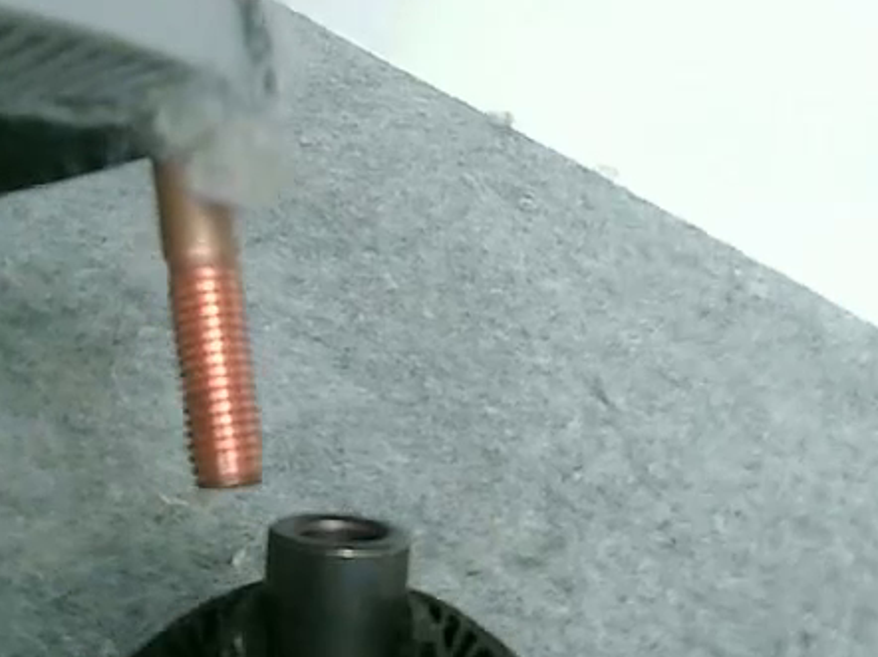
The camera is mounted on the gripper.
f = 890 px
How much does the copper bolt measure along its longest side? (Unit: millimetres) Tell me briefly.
About 37 mm.
